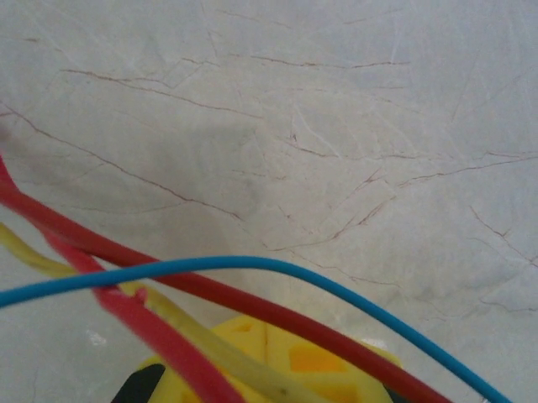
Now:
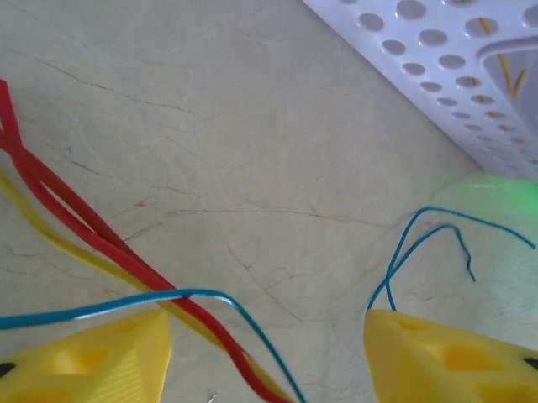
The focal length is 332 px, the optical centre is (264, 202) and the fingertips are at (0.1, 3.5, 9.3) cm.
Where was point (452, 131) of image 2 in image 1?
out of view
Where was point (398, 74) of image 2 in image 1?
out of view
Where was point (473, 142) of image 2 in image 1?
out of view
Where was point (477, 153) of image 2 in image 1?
out of view
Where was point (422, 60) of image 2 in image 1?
out of view
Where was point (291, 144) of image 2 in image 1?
[532, 67]
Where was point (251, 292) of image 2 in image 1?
[512, 265]
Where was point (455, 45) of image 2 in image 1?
out of view
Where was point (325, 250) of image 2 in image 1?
out of view
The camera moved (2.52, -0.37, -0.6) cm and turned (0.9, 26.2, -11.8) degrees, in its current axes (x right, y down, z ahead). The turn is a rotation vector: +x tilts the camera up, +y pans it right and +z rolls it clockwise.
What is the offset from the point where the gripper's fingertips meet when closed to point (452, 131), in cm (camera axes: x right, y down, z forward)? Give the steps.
In image 1: out of view, so can't triangulate
Depth ≈ 18.0 cm
Right of the camera ≈ 10.4 cm
Down from the camera ≈ -3.9 cm
Offset = (right, down, depth) − fingertips = (10.4, -3.9, 18.0) − (0.1, 3.5, 9.3) = (10.3, -7.4, 8.7) cm
Between the fingers? no
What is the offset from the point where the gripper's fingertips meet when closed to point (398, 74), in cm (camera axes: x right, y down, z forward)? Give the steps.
In image 1: out of view, so can't triangulate
Depth ≈ 14.2 cm
Right of the camera = (x − centre x) × depth ÷ focal length = (398 − 264) × 14.2 ÷ 332 = 5.7 cm
Down from the camera = (y − centre y) × depth ÷ focal length = (74 − 202) × 14.2 ÷ 332 = -5.5 cm
Offset = (right, down, depth) − fingertips = (5.7, -5.5, 14.2) − (0.1, 3.5, 9.3) = (5.6, -9.0, 4.9) cm
Between the fingers? no
